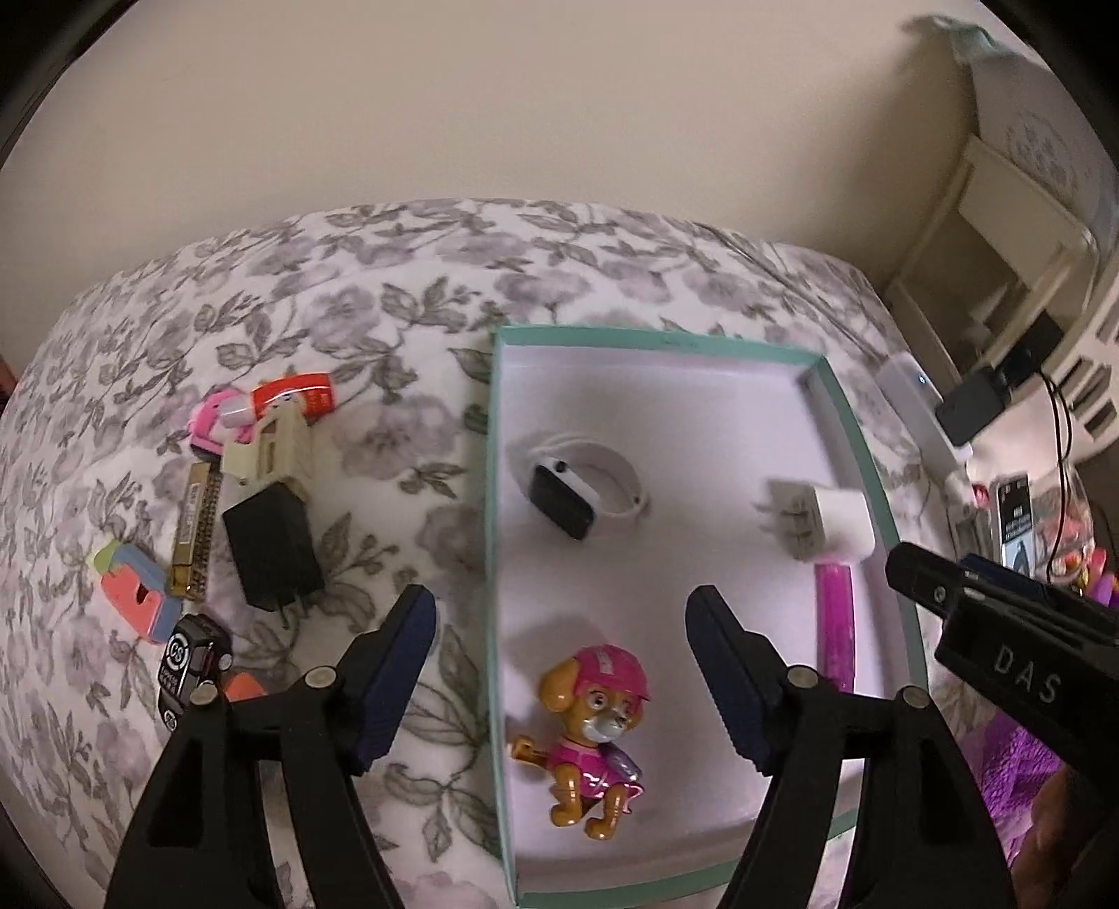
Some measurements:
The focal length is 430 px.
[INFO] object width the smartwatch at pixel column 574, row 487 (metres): 0.06
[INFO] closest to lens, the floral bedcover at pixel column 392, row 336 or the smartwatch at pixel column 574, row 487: smartwatch
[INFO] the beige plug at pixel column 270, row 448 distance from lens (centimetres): 20
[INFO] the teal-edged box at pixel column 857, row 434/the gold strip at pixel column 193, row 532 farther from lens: teal-edged box
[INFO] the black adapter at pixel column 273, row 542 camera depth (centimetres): 17
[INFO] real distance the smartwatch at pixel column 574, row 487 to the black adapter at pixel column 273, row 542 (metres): 0.15
